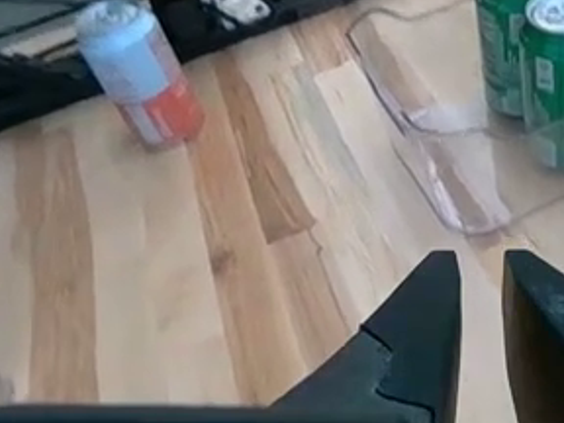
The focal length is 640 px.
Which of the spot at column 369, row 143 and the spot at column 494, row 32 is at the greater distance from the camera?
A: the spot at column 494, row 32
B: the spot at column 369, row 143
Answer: B: the spot at column 369, row 143
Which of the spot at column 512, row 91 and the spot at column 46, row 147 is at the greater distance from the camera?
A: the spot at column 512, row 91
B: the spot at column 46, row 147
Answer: B: the spot at column 46, row 147
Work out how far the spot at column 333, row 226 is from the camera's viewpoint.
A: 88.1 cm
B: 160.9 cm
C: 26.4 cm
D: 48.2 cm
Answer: D: 48.2 cm
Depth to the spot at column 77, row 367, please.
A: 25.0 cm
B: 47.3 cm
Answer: B: 47.3 cm
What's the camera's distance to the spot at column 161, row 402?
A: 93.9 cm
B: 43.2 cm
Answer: B: 43.2 cm
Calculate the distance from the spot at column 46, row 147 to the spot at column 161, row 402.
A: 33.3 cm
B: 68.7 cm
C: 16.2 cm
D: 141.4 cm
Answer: A: 33.3 cm
